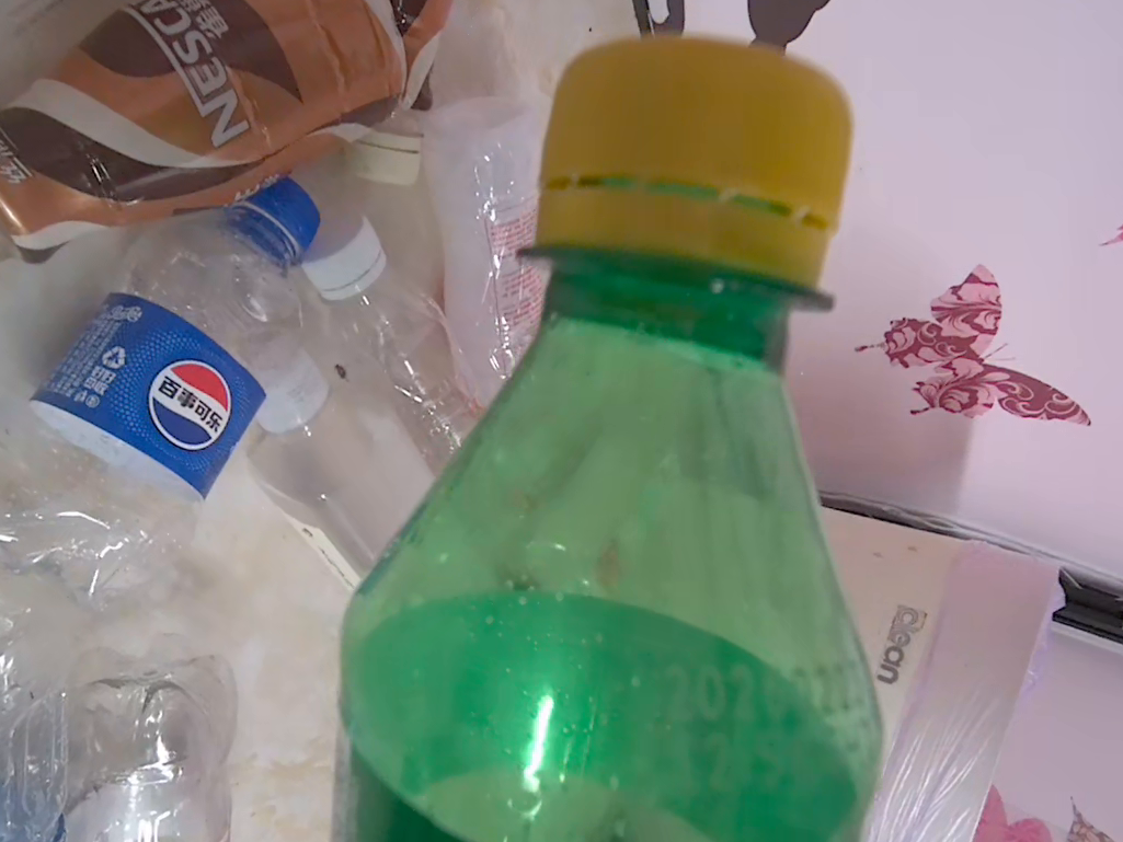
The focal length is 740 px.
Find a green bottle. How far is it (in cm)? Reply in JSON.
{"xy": [616, 736], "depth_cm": 6.0}
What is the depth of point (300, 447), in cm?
29.6
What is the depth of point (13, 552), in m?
0.259
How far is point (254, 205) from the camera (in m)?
0.264
